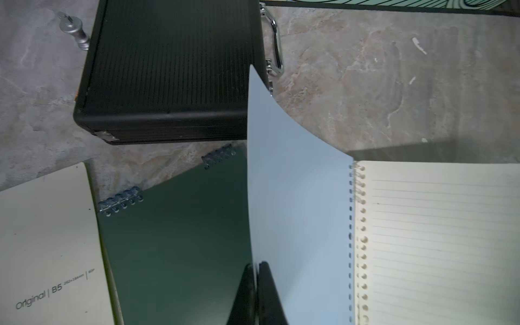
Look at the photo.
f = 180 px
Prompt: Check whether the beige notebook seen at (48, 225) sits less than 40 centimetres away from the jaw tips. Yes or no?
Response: yes

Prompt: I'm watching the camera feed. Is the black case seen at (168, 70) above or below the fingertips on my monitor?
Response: above

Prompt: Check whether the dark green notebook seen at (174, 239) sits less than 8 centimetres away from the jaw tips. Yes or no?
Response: no

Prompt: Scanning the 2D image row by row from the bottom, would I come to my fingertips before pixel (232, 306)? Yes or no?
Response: no

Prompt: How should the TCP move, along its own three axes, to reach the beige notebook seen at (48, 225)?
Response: left 24.1 centimetres; down 6.5 centimetres; forward 9.5 centimetres

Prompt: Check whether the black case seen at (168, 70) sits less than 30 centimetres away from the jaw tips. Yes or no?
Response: yes

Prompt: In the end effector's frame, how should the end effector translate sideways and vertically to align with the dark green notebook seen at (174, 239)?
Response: left 9.6 centimetres; down 8.0 centimetres

